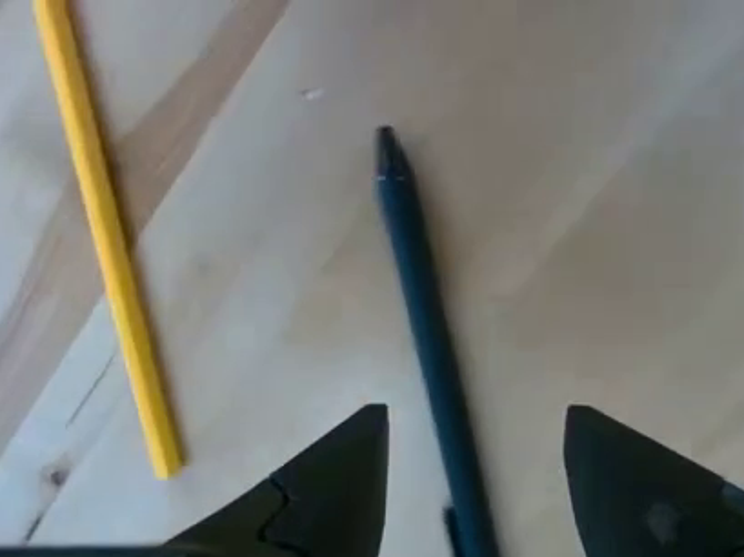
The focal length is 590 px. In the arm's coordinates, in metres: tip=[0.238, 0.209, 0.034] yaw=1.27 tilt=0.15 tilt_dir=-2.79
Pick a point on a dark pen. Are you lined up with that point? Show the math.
Dark pen: pixel (433, 364)
Spot straight below the gripper: (489, 366)
Error right in the image ≈ -0.015 m
Error up in the image ≈ 0.001 m
Image right, in the arm's axes = (cos(yaw), sin(yaw)) = (cos(1.27), sin(1.27)) = (0.296, 0.955)
Image up, in the arm's axes = (-sin(yaw), cos(yaw)) = (-0.955, 0.296)
Move = error right × image right + error up × image up = -0.015 × (0.296, 0.955) + 0.001 × (-0.955, 0.296) = (-0.005, -0.014) m
New position = tip + move = (0.238, 0.209) + (-0.005, -0.014) = (0.233, 0.195) m
Distance to move = √((-0.005)² + (-0.014)²) = 0.015 m
Lined up (within 0.02 m)? 0.015 < 0.02, so yes
